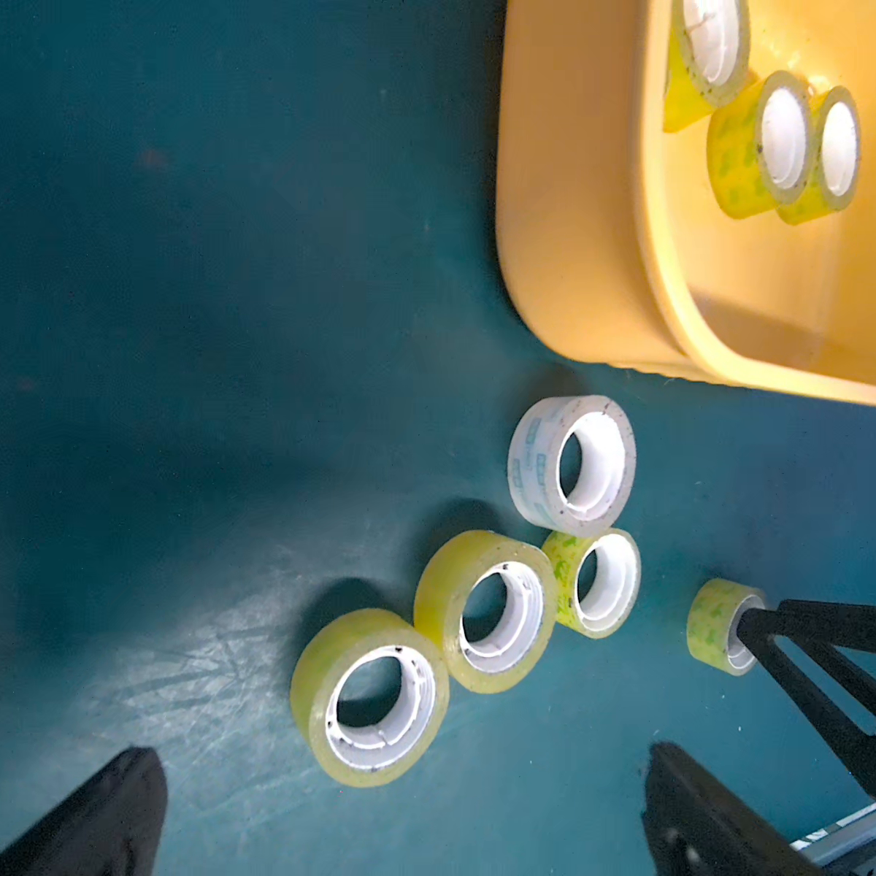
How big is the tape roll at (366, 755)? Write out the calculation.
Real size ≈ 4.7 cm
Edge pixels: (311, 640), (423, 752)
Apparent size = √((423 - 311)² + (752 - 640)²) = 158 px
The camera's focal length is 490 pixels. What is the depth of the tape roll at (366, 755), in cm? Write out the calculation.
Depth = focal length · real size / apparent size = 490 · 4.7 / 158 = 14.6 cm
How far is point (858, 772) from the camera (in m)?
0.197
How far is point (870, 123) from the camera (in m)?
0.228
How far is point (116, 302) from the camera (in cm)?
11.0
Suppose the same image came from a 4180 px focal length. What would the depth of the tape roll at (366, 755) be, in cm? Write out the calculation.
Depth = focal length · real size / apparent size = 4180 · 4.7 / 158 = 124.3 cm
